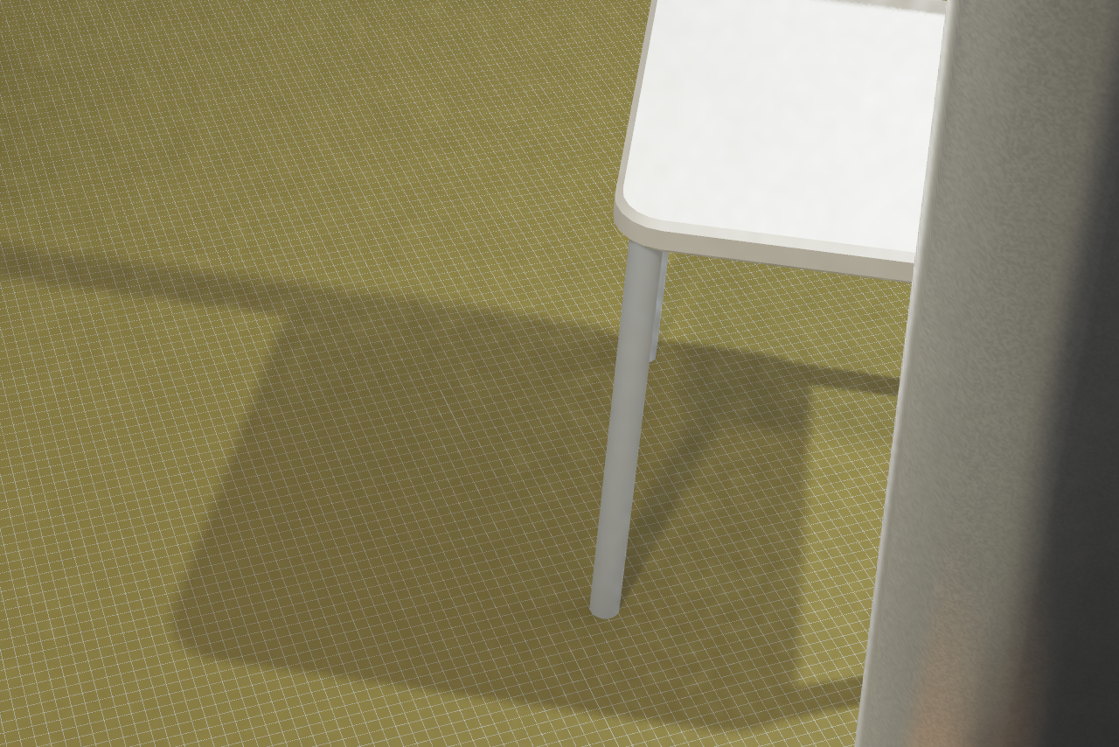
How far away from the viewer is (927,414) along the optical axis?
1.108ft

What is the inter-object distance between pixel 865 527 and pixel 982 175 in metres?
1.720

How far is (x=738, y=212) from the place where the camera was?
1.594 meters

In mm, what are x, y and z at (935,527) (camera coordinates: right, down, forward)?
(65, 27, 346)

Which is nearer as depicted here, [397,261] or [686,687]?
[686,687]

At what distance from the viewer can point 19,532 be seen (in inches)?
75.32

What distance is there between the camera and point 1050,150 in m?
0.285

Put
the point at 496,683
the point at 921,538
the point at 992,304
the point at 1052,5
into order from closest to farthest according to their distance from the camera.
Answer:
the point at 1052,5
the point at 992,304
the point at 921,538
the point at 496,683

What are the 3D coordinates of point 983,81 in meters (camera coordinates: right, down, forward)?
(0.062, -0.042, 0.292)

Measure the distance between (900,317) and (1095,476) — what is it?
6.454 feet

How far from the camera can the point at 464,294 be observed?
88.11 inches

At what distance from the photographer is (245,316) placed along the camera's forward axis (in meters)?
2.184

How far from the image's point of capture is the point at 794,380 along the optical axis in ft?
7.086

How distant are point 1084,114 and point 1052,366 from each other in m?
0.045

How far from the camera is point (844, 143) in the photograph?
1680 mm

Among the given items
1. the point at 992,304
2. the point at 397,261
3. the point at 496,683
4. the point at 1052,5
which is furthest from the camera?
the point at 397,261

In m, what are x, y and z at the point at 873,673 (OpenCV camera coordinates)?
(0.061, 0.059, 0.392)

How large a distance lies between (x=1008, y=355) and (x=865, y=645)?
62.85 inches

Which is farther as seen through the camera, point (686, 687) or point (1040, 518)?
point (686, 687)

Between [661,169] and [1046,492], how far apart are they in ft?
4.352

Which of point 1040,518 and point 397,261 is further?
point 397,261

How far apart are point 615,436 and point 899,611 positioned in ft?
4.468

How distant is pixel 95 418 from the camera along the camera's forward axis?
2.042 meters
